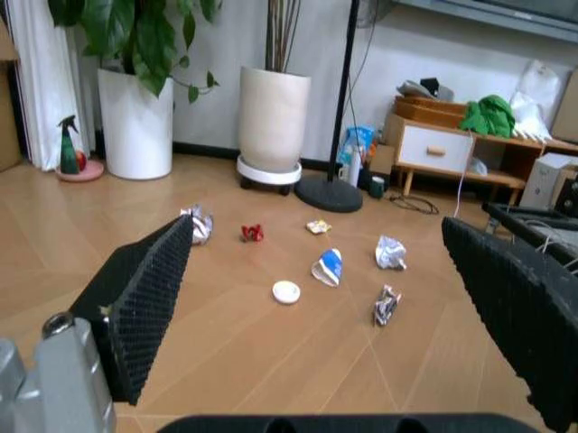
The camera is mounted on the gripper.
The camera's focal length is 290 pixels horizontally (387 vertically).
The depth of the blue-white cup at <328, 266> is 1.08 m.
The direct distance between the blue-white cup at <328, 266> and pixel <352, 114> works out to 1.28 m.
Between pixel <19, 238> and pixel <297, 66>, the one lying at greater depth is pixel <297, 66>.
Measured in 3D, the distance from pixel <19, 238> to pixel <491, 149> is 2.85 m.
